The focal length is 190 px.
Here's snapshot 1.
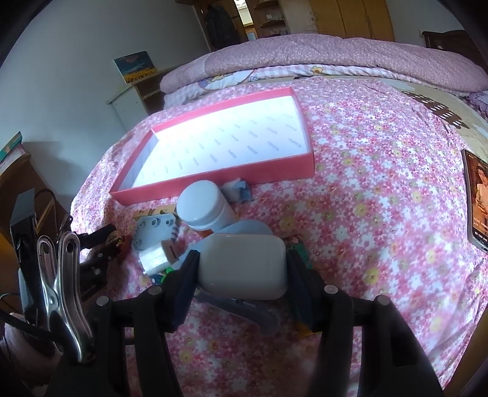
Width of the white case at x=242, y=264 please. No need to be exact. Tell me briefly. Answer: Somewhere near 5 cm.
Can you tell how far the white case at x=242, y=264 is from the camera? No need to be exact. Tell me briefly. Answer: It's roughly 10 cm from the lens.
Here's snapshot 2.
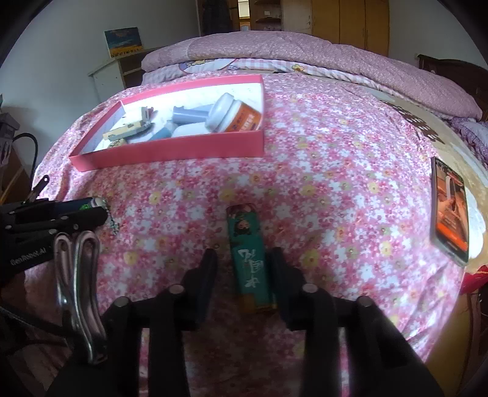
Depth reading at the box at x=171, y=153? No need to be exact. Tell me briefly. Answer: Its depth is about 18 cm.
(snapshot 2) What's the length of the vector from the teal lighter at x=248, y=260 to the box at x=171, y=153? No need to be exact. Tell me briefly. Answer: roughly 13 cm
